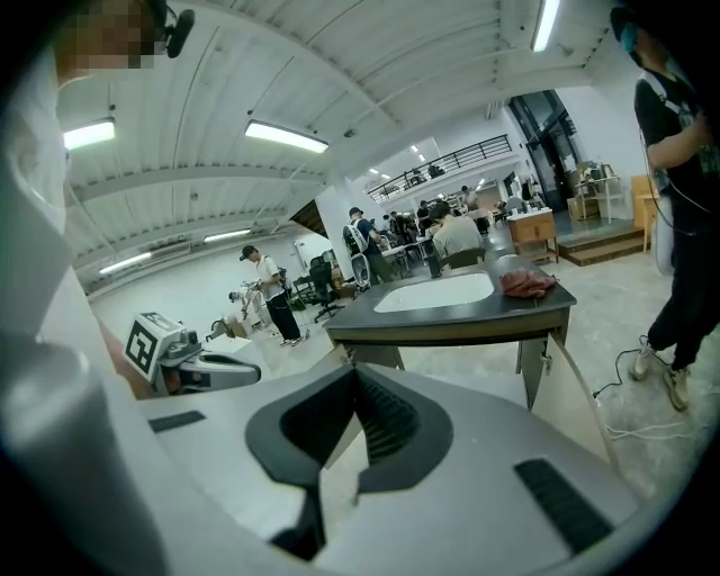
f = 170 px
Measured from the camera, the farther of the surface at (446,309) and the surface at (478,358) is the surface at (478,358).
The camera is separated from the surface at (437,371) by 1.067 meters.
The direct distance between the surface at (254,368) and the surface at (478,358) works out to 1.365 meters.
